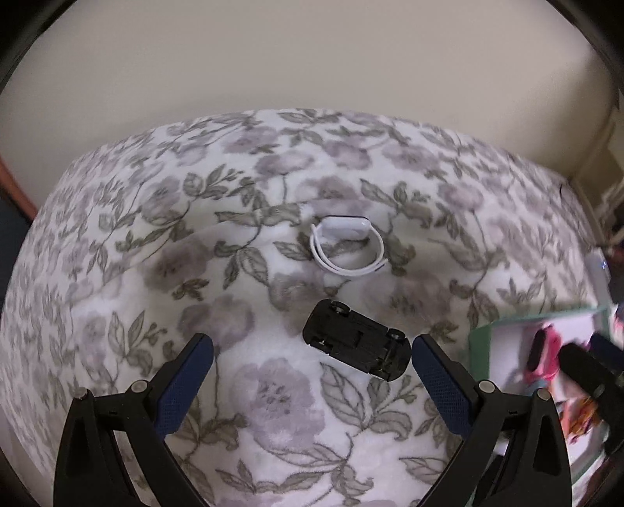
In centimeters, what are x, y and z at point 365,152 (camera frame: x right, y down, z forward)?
(6.6, -14.0, 26.2)

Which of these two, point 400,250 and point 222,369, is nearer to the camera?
point 222,369

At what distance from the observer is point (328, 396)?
0.153 meters

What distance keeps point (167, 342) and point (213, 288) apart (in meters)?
0.063

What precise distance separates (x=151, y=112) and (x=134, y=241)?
0.311 metres

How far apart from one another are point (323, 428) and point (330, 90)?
1.362 feet

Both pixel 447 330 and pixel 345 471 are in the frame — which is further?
pixel 447 330

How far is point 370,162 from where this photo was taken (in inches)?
9.98

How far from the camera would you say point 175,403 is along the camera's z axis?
0.067 metres

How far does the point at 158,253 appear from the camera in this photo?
0.658ft

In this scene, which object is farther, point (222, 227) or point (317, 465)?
point (222, 227)

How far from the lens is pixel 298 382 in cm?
15.9

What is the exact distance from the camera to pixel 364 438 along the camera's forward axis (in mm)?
138

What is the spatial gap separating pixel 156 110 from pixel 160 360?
44.4 centimetres

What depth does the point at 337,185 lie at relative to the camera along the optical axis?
237mm

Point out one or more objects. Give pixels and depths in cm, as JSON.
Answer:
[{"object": "white wristband", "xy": [347, 246], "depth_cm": 20.4}, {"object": "black toy car", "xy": [357, 344], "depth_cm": 14.8}]

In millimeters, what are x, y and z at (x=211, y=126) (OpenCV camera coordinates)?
(-160, -226, 310)

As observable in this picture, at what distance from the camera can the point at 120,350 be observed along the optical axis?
0.537ft
